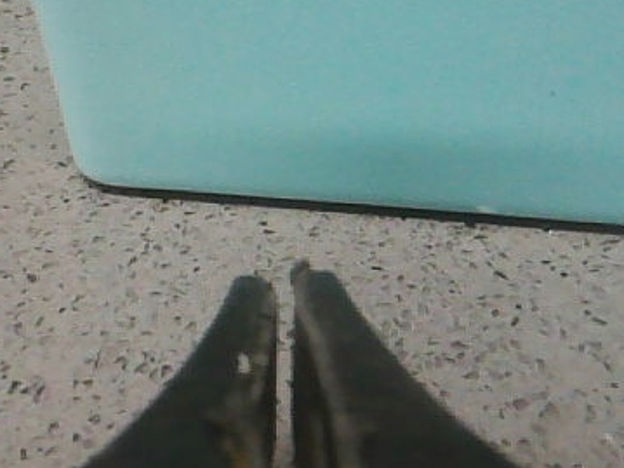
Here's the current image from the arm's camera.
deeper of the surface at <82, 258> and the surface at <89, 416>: The surface at <82, 258>
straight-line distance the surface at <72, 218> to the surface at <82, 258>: 0.015 m
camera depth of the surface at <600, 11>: 0.163 m
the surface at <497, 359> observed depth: 0.178 m
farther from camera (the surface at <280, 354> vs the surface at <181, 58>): The surface at <181, 58>
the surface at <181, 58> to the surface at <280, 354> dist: 0.096 m
